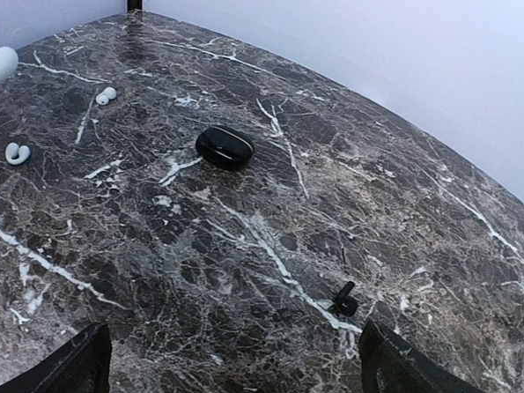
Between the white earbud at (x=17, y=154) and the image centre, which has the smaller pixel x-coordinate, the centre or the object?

the object

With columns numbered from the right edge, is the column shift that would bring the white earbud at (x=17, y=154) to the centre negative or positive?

negative

